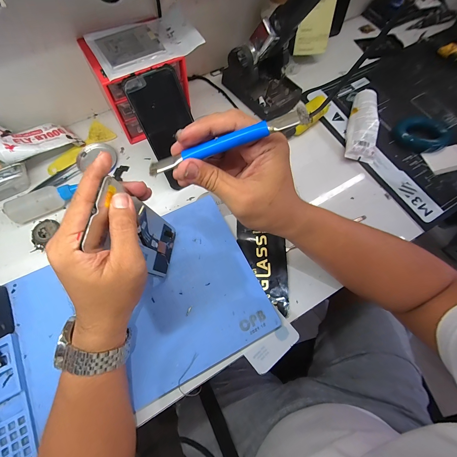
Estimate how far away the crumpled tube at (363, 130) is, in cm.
44.0
